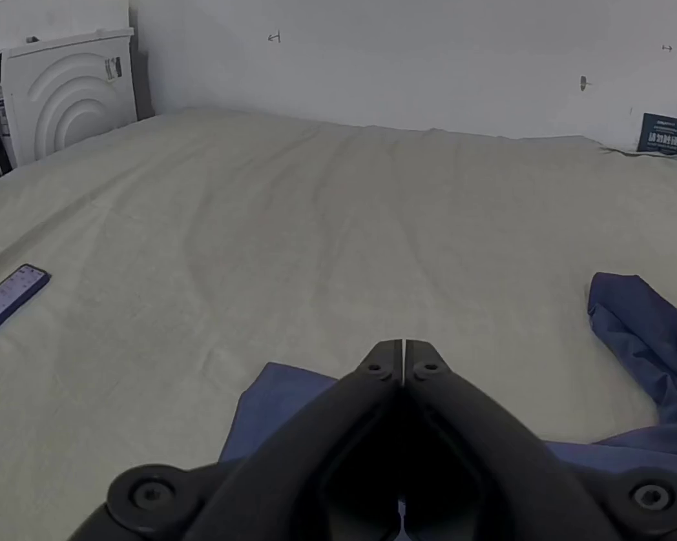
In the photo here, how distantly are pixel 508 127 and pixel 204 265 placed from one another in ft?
3.03

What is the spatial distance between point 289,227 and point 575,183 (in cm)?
53.5

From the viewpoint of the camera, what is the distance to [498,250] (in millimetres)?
431

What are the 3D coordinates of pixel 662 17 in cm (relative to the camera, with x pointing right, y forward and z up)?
(91.4, 56.6, 67.8)

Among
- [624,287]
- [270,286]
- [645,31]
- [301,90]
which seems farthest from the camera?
[301,90]

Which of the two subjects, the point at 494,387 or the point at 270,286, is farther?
the point at 270,286

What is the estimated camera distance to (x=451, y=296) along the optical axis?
14.59 inches

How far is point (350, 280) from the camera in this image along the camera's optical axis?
40.0 cm

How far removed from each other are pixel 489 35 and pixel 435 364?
1.04 meters

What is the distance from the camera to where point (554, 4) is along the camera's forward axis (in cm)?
68.3

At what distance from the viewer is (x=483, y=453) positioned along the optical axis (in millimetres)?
65

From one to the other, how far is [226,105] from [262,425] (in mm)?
1235

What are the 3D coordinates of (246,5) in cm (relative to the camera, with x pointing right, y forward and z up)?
(-34.7, 97.7, 84.7)

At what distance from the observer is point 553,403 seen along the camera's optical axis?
0.26 metres

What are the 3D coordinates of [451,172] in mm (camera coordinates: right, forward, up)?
(214, 652, 184)

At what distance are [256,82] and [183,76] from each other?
0.35 meters

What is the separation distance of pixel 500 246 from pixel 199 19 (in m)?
1.28

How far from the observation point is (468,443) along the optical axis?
0.07m

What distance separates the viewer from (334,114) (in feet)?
3.60

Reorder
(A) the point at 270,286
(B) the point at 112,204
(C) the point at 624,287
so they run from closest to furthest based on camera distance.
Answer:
(C) the point at 624,287 → (A) the point at 270,286 → (B) the point at 112,204

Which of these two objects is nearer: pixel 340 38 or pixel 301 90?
pixel 340 38

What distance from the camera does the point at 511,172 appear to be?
64.5 centimetres

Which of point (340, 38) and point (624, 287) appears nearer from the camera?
point (624, 287)
